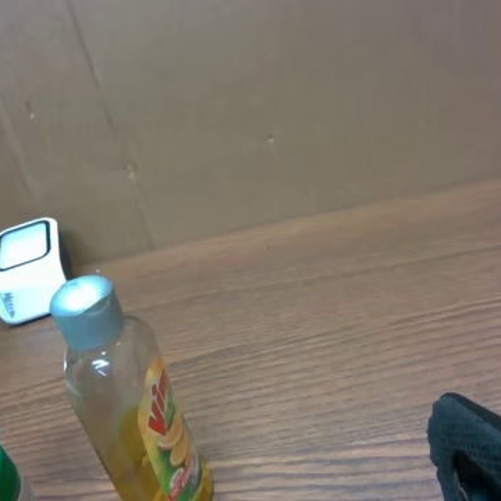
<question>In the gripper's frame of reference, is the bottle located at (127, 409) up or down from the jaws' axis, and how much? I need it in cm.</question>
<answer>down 9.3</answer>
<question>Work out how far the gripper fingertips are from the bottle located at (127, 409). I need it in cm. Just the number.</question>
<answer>14.1</answer>
